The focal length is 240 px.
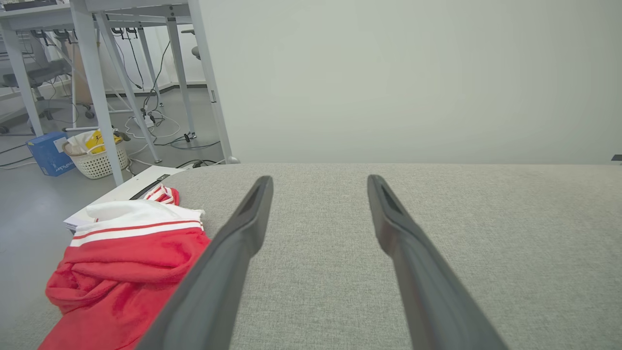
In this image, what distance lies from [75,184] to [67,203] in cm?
18.1

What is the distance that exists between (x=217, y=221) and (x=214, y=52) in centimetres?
48.7

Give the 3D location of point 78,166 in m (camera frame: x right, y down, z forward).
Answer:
(-1.164, -0.002, 1.151)

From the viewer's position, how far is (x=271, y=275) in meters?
0.255

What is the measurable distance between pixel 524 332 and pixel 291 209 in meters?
0.276

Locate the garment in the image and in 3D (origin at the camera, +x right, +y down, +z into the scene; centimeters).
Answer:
(126, 262), at (-17.8, 9.3, 22.4)

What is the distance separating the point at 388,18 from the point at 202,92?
2758 millimetres

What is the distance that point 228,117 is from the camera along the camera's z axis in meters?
0.708

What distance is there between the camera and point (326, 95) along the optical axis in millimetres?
634

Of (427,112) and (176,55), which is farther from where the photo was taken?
(176,55)

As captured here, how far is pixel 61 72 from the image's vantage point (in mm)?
1825

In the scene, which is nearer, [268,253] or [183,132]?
[268,253]

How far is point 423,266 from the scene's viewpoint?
0.209ft

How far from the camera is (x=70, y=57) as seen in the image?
6.111 feet

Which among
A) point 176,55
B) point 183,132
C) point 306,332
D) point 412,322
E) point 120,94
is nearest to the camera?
point 412,322

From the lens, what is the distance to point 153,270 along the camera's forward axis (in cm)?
21.6

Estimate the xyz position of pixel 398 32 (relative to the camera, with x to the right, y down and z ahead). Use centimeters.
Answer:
(20.4, -31.0, 54.1)

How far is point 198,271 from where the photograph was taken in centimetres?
6.2
